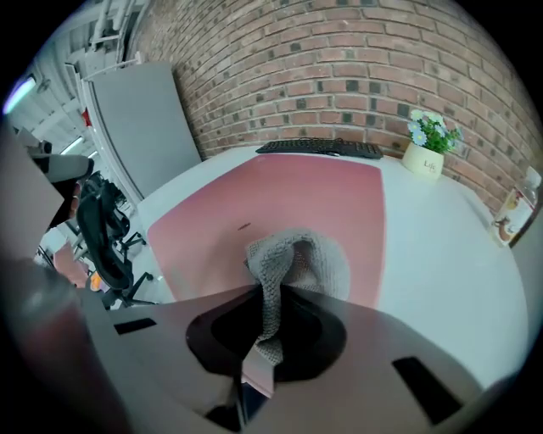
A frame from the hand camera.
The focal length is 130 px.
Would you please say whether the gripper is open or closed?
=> The gripper looks closed, with a grey cloth pinched between its fingers.
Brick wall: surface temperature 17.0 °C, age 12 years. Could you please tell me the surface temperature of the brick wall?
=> The surface temperature of the brick wall is 17.0 °C.
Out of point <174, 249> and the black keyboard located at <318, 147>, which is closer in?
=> point <174, 249>
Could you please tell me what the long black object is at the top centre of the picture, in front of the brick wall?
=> It is a black keyboard.
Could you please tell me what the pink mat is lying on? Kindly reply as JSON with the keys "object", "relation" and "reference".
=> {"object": "pink mat", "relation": "on", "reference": "white table"}
